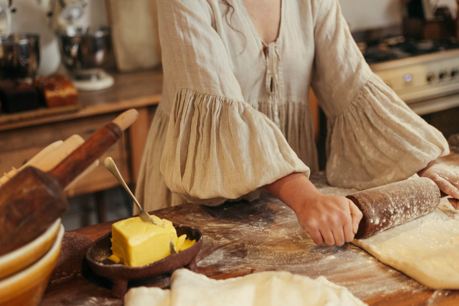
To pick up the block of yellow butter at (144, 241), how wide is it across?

Approx. 0.09 metres

